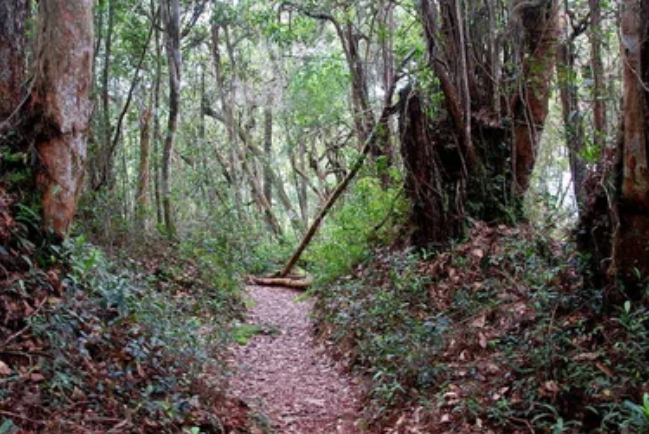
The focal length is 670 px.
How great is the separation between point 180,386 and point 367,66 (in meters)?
13.8

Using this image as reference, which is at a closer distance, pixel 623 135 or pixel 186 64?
pixel 623 135

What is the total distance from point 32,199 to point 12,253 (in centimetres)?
60

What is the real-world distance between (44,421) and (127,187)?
29.3 feet

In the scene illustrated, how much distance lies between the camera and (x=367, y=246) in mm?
11770

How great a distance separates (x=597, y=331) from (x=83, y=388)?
157 inches

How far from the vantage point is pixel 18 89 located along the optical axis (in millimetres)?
6766

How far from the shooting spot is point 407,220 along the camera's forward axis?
10693 millimetres

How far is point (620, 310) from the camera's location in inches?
216

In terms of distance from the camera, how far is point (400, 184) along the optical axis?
11151 millimetres

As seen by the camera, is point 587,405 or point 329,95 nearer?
point 587,405

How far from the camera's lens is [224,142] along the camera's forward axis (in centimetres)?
2745

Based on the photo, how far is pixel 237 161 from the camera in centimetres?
2615

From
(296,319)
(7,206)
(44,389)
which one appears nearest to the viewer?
(44,389)

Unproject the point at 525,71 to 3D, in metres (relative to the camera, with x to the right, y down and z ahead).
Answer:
(2.87, -2.10, 9.68)

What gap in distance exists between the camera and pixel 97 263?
719 cm

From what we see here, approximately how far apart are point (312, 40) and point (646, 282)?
51.0ft

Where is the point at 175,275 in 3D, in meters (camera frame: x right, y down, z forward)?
(-2.51, 0.99, 11.18)

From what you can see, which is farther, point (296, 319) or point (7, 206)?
point (296, 319)

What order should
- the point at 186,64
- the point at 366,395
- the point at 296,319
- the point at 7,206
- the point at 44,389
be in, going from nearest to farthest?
the point at 44,389 < the point at 7,206 < the point at 366,395 < the point at 296,319 < the point at 186,64

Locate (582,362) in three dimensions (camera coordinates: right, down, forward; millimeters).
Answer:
(1911, 1073, 5197)

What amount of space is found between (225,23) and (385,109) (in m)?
7.76

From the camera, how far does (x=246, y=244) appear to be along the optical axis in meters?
18.2
